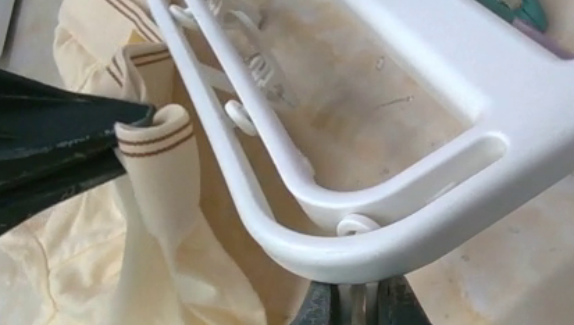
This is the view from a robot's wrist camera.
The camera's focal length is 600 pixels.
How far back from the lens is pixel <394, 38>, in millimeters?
173
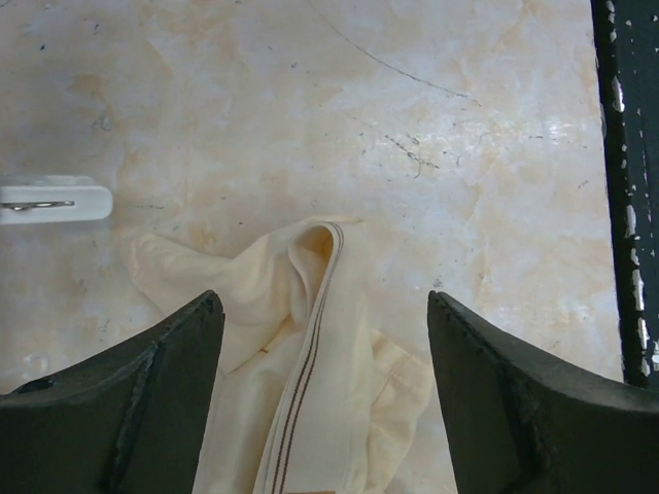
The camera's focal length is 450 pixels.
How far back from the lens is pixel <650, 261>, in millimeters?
214
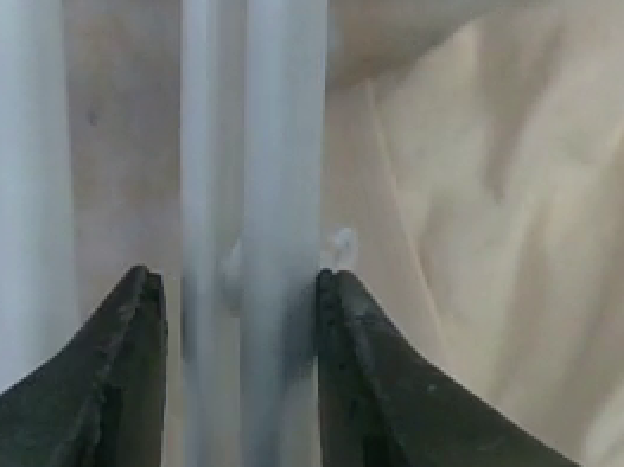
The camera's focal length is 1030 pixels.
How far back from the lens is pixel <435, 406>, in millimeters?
96
